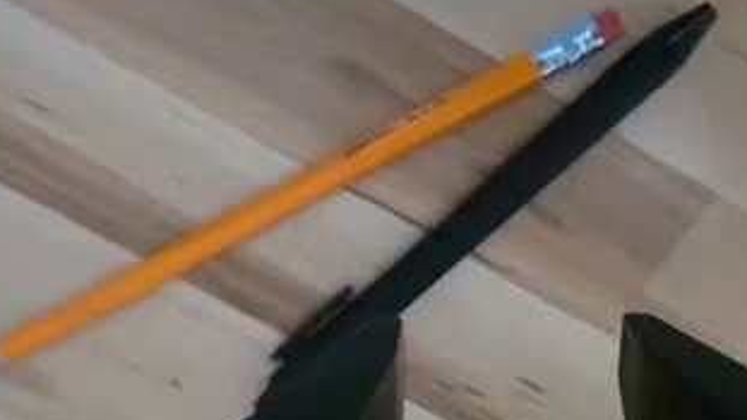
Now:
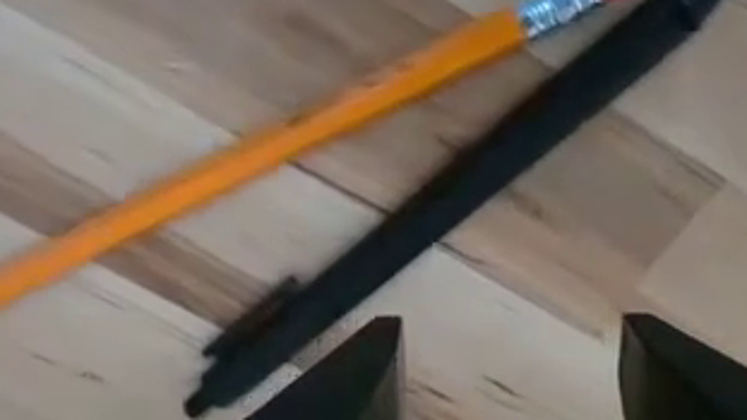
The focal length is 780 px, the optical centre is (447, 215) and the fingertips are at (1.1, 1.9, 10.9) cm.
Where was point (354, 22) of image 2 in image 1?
[398, 67]
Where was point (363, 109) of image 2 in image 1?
[408, 139]
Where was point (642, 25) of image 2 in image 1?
[636, 62]
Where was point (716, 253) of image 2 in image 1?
[714, 257]
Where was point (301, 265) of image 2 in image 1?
[355, 276]
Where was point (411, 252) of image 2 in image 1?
[449, 262]
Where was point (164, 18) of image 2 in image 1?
[243, 68]
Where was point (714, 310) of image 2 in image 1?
[715, 309]
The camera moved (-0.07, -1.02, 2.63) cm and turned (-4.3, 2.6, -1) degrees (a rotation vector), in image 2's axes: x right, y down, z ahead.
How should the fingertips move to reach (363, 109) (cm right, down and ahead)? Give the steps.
Same point in image 1: (408, 139)
Lens distortion: small
Without the rotation = (408, 139) rotated by (4.3, -2.6, 1) degrees = (374, 78)
Parallax in y = 78 − 109 = -31 px
Pixels from centre = 78 − 215 = -137 px
Depth = (focal length × move down − pixels from centre × move ahead) ÷ parallax = (780 × (-1.02) − (-137) × 2.63) ÷ (-31) = (-795.6 − (-360.31)) ÷ (-31) = -435.29 ÷ (-31) = 14.0 cm
Right of the camera = (x − centre x) × depth ÷ focal length = (363 − 447) × 14.0 ÷ 780 = -1.5 cm
Down from the camera = (y − centre y) × depth ÷ focal length = (109 − 215) × 14.0 ÷ 780 = -1.9 cm
From the fingertips = (right, down, depth) − fingertips = (-1.5, -1.9, 14.0) − (1.1, 1.9, 10.9) = (-2.6, -3.8, 3.1) cm
Is that point where the fingertips would close? no
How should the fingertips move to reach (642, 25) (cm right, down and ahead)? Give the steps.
Same point in image 1: (636, 62)
Lens distortion: small
Without the rotation = (636, 62) rotated by (4.3, -2.6, 1) degrees = (605, 5)
Parallax in x = 605 − 642 = -37 px
Pixels from centre = 605 − 447 = 158 px
Depth = (focal length × move right − pixels from centre × move ahead) ÷ parallax = (780 × (-0.07) − 158 × 2.63) ÷ (-37) = (-54.6 − 415.54) ÷ (-37) = -470.14 ÷ (-37) = 12.7 cm
Right of the camera = (x − centre x) × depth ÷ focal length = (642 − 447) × 12.7 ÷ 780 = 3.2 cm
Down from the camera = (y − centre y) × depth ÷ focal length = (25 − 215) × 12.7 ÷ 780 = -3.1 cm
From the fingertips = (right, down, depth) − fingertips = (3.2, -3.1, 12.7) − (1.1, 1.9, 10.9) = (2.1, -5.0, 1.8) cm
Is that point where the fingertips would close? no
